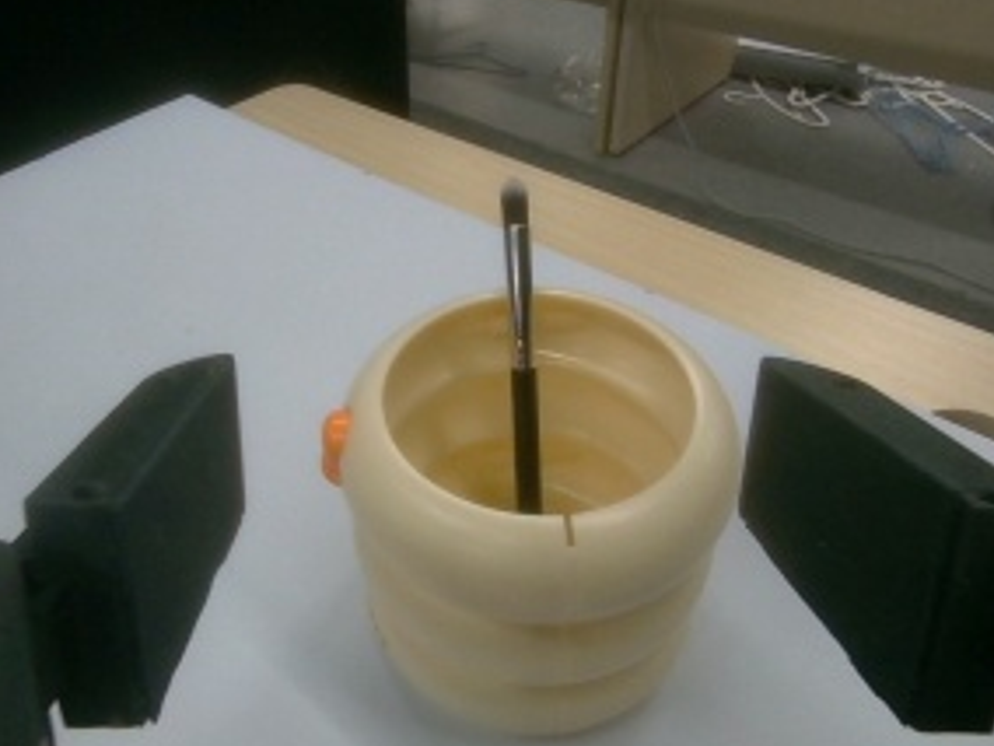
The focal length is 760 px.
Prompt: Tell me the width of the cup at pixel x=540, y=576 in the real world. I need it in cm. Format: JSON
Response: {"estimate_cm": 10.8}

